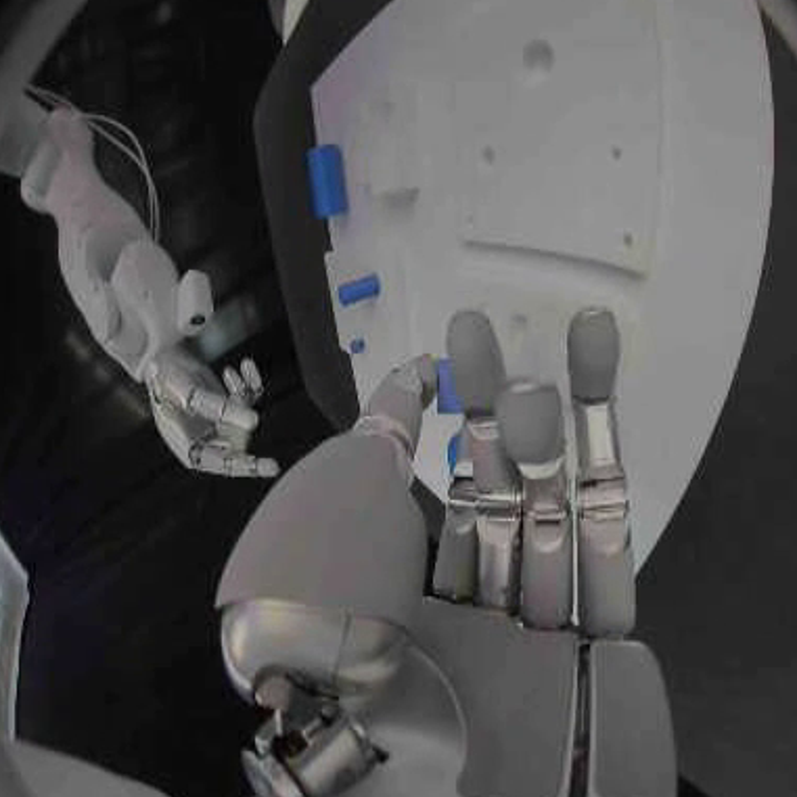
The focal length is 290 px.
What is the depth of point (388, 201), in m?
0.202
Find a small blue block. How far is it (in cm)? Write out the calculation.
Location: (327, 170)
Opposite edges: (323, 147), (332, 216)
Size in the image = √((332 - 323)² + (216 - 147)²) = 70 px
Actual size ≈ 5.6 cm
Depth = focal length × actual size / size in the image = 290 × 5.6 / 70 = 23.2 cm
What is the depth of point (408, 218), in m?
0.193
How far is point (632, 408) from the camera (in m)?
0.125
